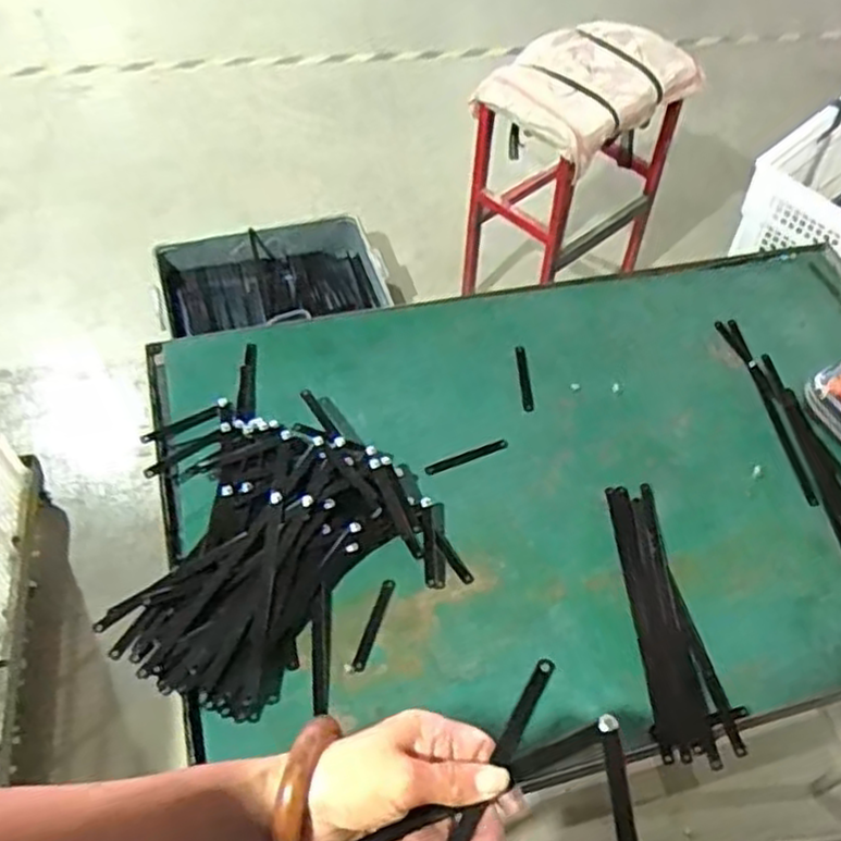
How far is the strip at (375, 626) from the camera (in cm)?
80.4
